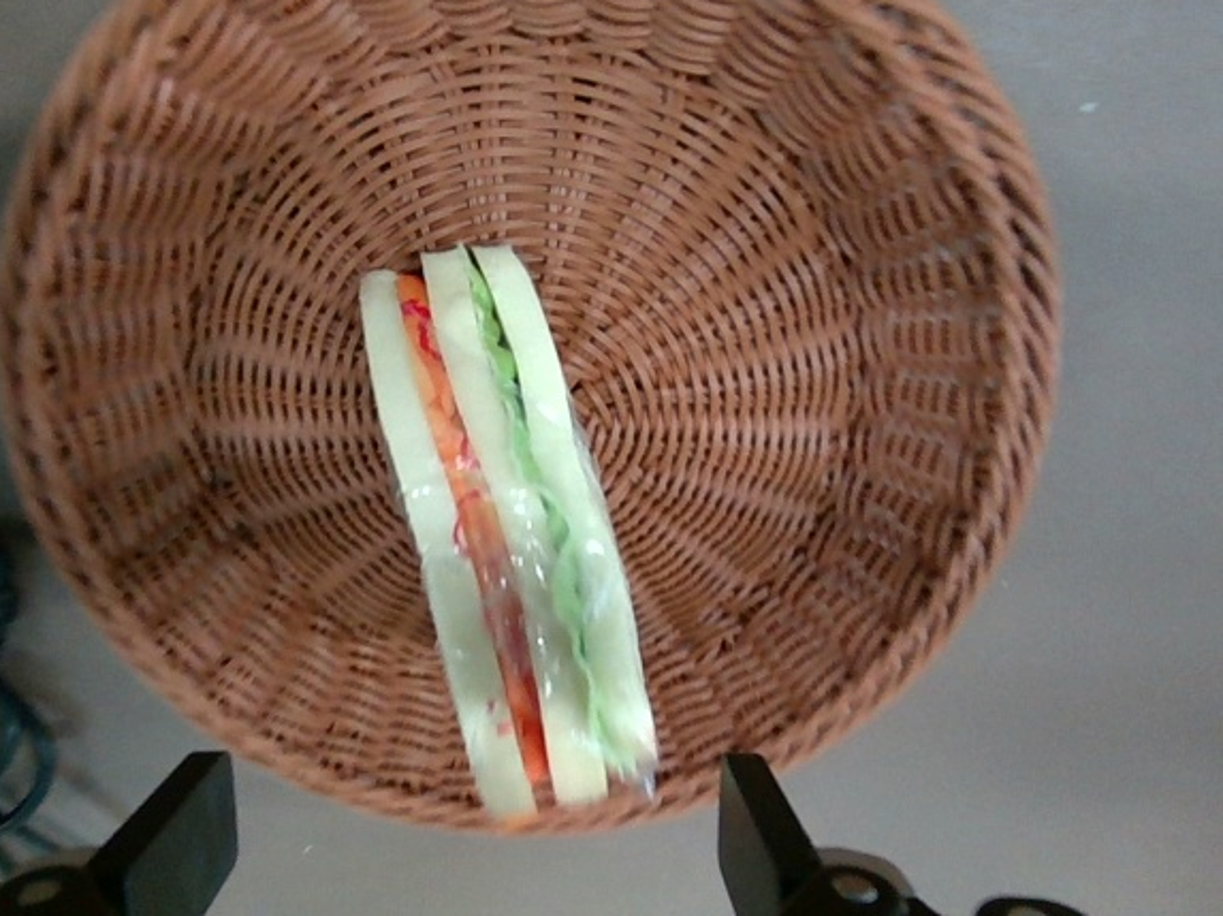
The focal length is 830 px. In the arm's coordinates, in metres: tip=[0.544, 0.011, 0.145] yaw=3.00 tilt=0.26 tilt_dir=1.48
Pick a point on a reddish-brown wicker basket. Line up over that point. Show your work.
Reddish-brown wicker basket: pixel (765, 188)
Spot straight below the gripper: (492, 639)
Error right in the image ≈ 0.081 m
Error up in the image ≈ 0.096 m
Image right, in the arm's axes = (cos(yaw), sin(yaw)) = (cos(3.00), sin(3.00)) = (-0.990, 0.141)
Image up, in the arm's axes = (-sin(yaw), cos(yaw)) = (-0.141, -0.990)
Move = error right * image right + error up * image up = 0.081 * (-0.990, 0.141) + 0.096 * (-0.141, -0.990) = (-0.094, -0.084) m
New position = tip + move = (0.544, 0.011) + (-0.094, -0.084) = (0.450, -0.073) m
Distance to move = sqrt((-0.094)^2 + (-0.084)^2) = 0.126 m
Lined up to begin with (within 0.02 m)? 0.126 >= 0.02, so no
